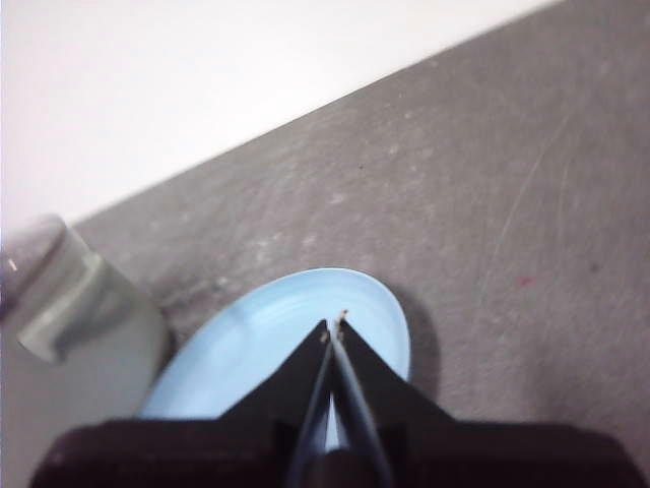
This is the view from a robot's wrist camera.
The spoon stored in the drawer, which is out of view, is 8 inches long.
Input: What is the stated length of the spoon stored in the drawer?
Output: 8 inches
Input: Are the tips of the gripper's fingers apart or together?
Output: Together; the gripper is closed
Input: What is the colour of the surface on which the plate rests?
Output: Grey
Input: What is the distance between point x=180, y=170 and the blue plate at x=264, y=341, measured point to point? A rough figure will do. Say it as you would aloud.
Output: Twenty-five inches
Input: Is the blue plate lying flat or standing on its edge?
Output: Lying flat
